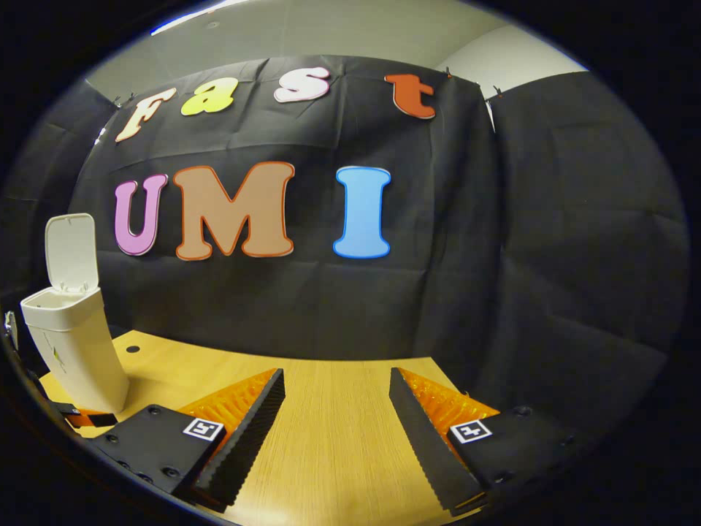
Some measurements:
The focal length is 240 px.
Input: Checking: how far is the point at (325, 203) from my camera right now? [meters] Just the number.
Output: 0.616
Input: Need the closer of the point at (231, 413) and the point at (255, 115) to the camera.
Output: point at (231, 413)
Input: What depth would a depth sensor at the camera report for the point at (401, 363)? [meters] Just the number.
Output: 0.652
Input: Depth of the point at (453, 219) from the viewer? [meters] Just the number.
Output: 0.686
